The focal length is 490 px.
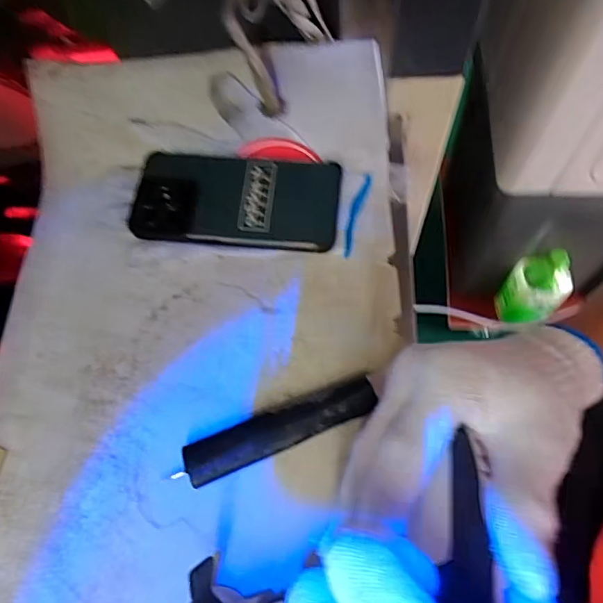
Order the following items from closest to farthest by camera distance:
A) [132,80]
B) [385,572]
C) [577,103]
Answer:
[385,572] < [132,80] < [577,103]

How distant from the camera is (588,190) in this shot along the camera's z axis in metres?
0.689

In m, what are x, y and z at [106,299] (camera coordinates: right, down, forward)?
(-0.149, -0.001, 0.376)

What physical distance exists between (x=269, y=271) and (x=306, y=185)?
0.076 metres

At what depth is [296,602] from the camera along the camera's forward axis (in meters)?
0.190

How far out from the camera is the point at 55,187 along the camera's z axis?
1.355ft

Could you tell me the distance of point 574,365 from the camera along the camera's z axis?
0.267m

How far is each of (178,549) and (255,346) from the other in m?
0.139

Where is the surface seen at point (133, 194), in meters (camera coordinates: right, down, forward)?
(-0.141, -0.090, 0.413)

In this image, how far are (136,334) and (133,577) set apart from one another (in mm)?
160

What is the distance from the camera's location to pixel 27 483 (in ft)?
1.054

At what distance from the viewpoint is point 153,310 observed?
37.3 cm

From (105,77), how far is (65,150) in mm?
71

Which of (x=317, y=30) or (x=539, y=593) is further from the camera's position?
(x=317, y=30)

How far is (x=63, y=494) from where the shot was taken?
1.043 feet

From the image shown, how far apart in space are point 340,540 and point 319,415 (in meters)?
0.137

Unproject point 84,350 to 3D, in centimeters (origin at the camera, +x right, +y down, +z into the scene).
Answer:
(-15.9, 3.6, 36.0)

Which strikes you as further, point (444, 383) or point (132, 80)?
point (132, 80)

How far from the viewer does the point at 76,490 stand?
0.319m

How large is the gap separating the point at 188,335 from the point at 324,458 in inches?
5.22

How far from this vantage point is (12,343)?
14.14 inches

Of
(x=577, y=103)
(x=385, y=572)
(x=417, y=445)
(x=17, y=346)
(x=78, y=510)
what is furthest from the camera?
(x=577, y=103)

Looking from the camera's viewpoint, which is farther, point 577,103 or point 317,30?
point 577,103
